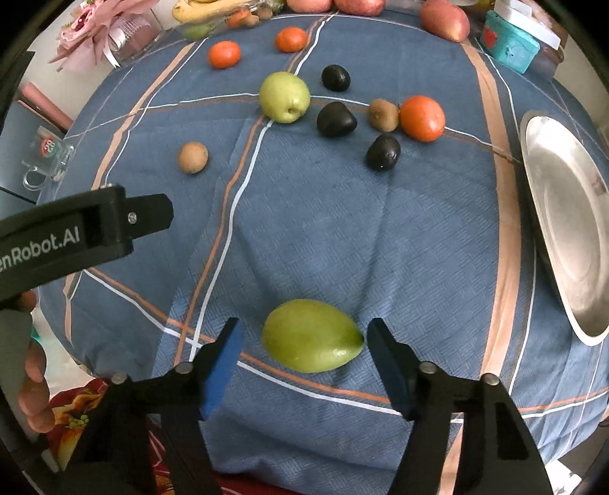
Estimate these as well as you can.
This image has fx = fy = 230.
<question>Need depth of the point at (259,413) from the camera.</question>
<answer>0.126 m</answer>
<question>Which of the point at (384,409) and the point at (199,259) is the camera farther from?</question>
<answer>The point at (199,259)</answer>
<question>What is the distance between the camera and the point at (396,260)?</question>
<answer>0.133 m</answer>
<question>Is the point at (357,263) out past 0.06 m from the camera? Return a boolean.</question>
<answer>True</answer>
